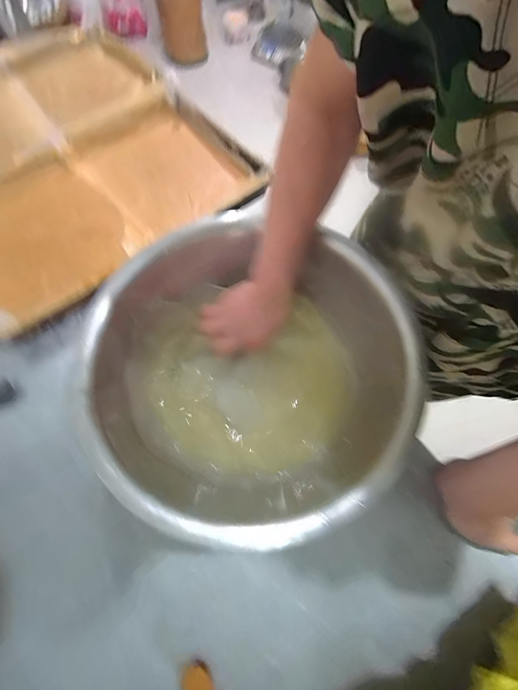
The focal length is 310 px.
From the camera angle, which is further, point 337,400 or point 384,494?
point 337,400

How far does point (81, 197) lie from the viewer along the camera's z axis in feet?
2.185

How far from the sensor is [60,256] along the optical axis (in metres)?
0.592

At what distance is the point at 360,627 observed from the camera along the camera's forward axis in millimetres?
380

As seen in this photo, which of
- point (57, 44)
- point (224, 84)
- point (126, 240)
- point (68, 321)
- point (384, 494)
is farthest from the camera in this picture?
point (224, 84)

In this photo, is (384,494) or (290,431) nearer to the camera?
(384,494)

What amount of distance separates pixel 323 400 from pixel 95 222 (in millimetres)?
580

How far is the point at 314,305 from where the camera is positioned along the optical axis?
1.840 feet

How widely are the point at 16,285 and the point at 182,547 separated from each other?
0.514 meters

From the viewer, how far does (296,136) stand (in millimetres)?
327

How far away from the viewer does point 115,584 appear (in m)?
0.384

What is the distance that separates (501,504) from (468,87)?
0.384 metres

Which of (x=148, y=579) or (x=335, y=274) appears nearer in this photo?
(x=148, y=579)

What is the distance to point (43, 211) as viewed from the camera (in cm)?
63.2

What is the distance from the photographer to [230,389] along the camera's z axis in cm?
50.4

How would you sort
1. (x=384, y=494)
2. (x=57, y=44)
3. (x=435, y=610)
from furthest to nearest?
(x=57, y=44), (x=435, y=610), (x=384, y=494)

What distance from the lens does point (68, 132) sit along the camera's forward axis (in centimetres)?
69.1

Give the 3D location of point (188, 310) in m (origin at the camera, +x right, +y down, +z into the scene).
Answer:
(-0.117, -0.057, 0.513)

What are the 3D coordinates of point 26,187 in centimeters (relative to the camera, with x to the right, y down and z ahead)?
(-48.9, -33.2, 64.8)

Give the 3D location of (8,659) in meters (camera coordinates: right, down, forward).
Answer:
(-0.281, 0.353, 0.346)

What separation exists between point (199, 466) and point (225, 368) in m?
0.159

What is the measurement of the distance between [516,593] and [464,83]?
0.545m

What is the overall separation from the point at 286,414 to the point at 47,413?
36.8 centimetres
